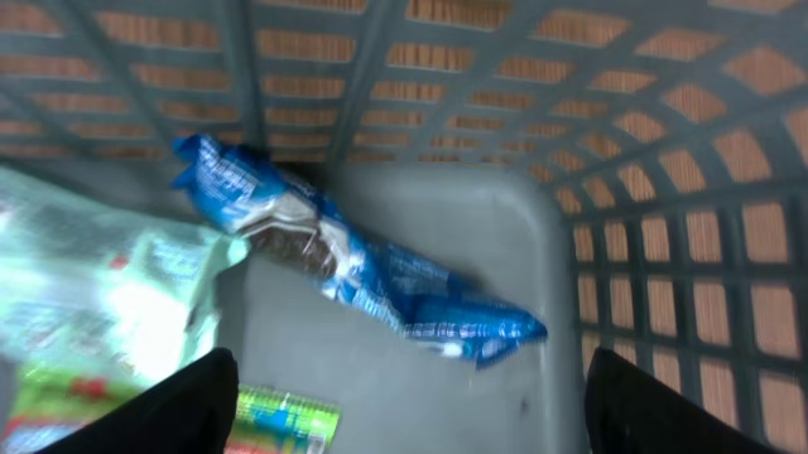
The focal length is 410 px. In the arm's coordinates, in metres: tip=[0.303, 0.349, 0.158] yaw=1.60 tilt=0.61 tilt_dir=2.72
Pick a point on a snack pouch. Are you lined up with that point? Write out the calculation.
Snack pouch: pixel (250, 197)
Going straight down, the gripper lands at: (330, 309)
Error right in the picture ≈ -0.040 m
Error up in the picture ≈ 0.053 m
Picture right, in the arm's axes = (cos(yaw), sin(yaw)) = (cos(1.60), sin(1.60)) = (-0.029, 1.000)
Picture up, in the arm's axes = (-sin(yaw), cos(yaw)) = (-1.000, -0.029)
Move = error right × picture right + error up × picture up = -0.040 × (-0.029, 1.000) + 0.053 × (-1.000, -0.029) = (-0.052, -0.042) m
New position = tip + move = (0.303, 0.349) + (-0.052, -0.042) = (0.251, 0.307) m
Distance to move = √((-0.052)² + (-0.042)²) = 0.067 m
Lined up (within 0.02 m)? 0.067 ≥ 0.02, so no
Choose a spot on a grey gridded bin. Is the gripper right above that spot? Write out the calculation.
Grey gridded bin: pixel (470, 106)
Going straight down, the gripper lands at: (330, 309)
Error right in the picture ≈ 0.041 m
Error up in the picture ≈ 0.086 m
Picture right, in the arm's axes = (cos(yaw), sin(yaw)) = (cos(1.60), sin(1.60)) = (-0.029, 1.000)
Picture up, in the arm's axes = (-sin(yaw), cos(yaw)) = (-1.000, -0.029)
Move = error right × picture right + error up × picture up = 0.041 × (-0.029, 1.000) + 0.086 × (-1.000, -0.029) = (-0.087, 0.039) m
New position = tip + move = (0.303, 0.349) + (-0.087, 0.039) = (0.216, 0.388) m
Distance to move = √((-0.087)² + 0.039²) = 0.095 m
Lined up (within 0.02 m)? 0.095 ≥ 0.02, so no
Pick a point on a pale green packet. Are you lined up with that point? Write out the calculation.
Pale green packet: pixel (110, 269)
Going straight down, the gripper lands at: (330, 309)
Error right in the picture ≈ -0.095 m
Error up in the picture ≈ 0.022 m
Picture right, in the arm's axes = (cos(yaw), sin(yaw)) = (cos(1.60), sin(1.60)) = (-0.029, 1.000)
Picture up, in the arm's axes = (-sin(yaw), cos(yaw)) = (-1.000, -0.029)
Move = error right × picture right + error up × picture up = -0.095 × (-0.029, 1.000) + 0.022 × (-1.000, -0.029) = (-0.019, -0.096) m
New position = tip + move = (0.303, 0.349) + (-0.019, -0.096) = (0.284, 0.253) m
Distance to move = √((-0.019)² + (-0.096)²) = 0.098 m
Lined up (within 0.02 m)? 0.098 ≥ 0.02, so no
